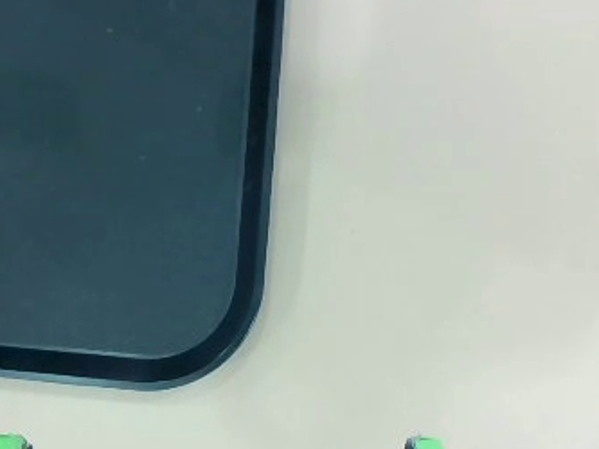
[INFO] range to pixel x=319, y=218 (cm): 34.3
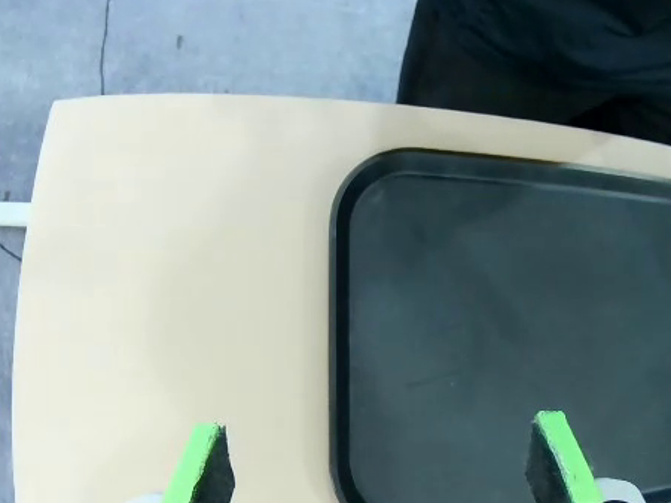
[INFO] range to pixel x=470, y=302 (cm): 36.0
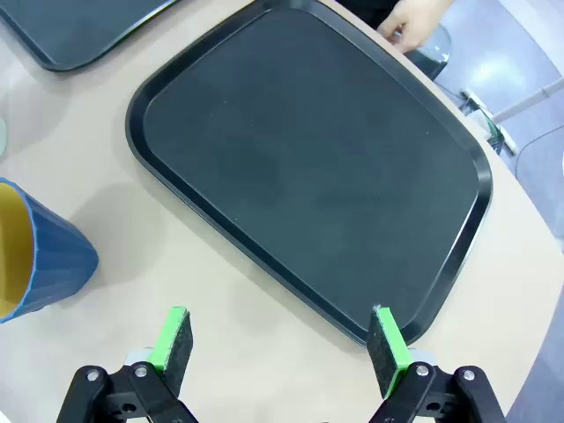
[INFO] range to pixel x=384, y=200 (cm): 29.2
